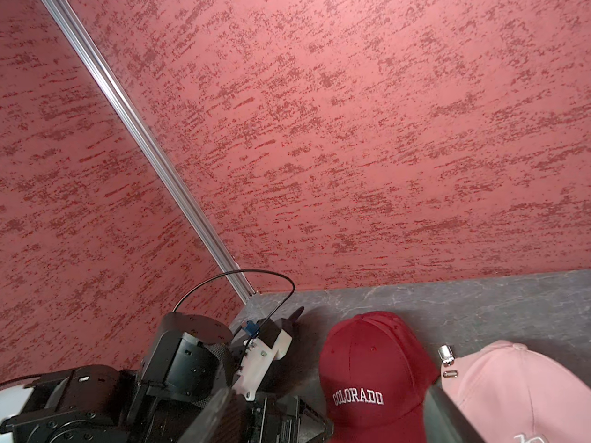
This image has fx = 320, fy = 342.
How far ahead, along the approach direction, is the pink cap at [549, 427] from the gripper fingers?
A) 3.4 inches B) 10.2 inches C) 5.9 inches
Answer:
C
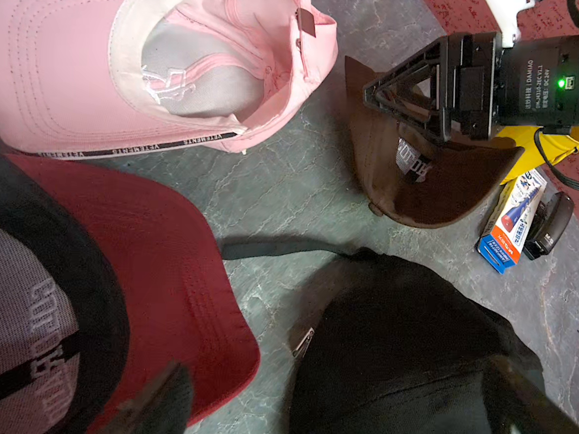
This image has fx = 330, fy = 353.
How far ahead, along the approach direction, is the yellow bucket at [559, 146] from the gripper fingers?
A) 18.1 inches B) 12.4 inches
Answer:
B
